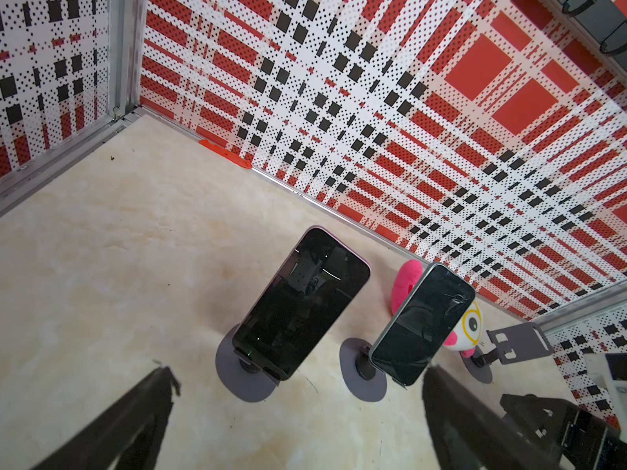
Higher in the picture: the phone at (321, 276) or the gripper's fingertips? The phone at (321, 276) is higher in the picture.
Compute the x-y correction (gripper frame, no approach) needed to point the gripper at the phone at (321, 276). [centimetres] Move the gripper 2.5 centimetres to the right and 5.6 centimetres down.
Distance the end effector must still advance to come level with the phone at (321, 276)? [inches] About 5.5 inches, forward only.
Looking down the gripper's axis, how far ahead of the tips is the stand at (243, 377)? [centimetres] 14.5 centimetres from the fingertips.
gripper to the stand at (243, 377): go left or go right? Hmm, left.
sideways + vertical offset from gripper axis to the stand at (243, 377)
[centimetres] The in-plane displacement from the gripper axis to the stand at (243, 377) amounts to 6.0 centimetres to the left and 19.2 centimetres down.
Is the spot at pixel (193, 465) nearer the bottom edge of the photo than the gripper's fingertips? Yes.
